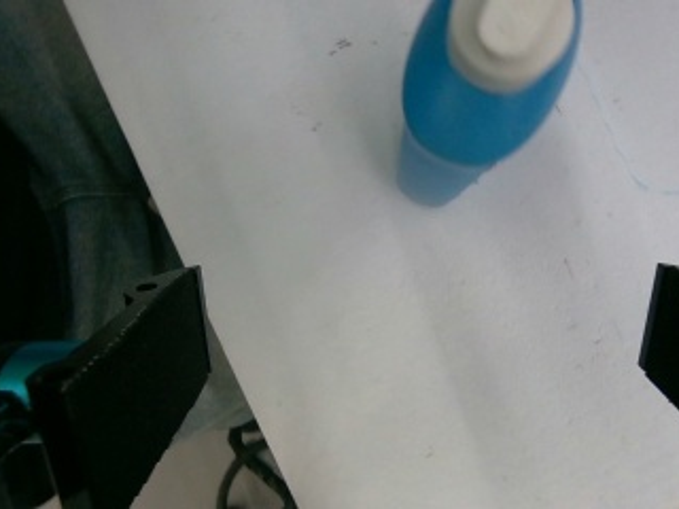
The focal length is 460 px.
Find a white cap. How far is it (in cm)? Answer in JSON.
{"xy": [512, 34], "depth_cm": 12.8}
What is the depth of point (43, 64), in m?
0.386
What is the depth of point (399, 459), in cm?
31.6
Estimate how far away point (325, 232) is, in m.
0.315
